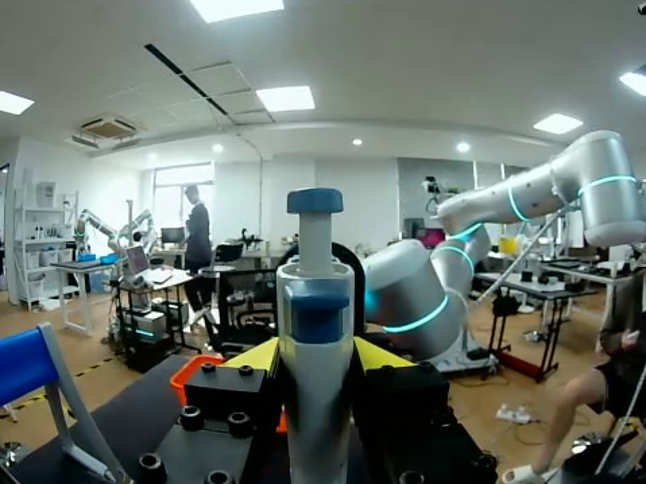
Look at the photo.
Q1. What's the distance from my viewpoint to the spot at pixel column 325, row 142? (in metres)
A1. 4.398 m

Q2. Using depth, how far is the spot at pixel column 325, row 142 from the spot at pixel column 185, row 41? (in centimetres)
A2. 297.8 cm

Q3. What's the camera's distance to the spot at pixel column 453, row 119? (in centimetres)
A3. 339.0 cm

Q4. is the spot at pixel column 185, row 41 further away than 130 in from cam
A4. no

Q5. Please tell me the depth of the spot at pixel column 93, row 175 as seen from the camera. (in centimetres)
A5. 395.9 cm

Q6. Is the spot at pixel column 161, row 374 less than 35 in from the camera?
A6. yes

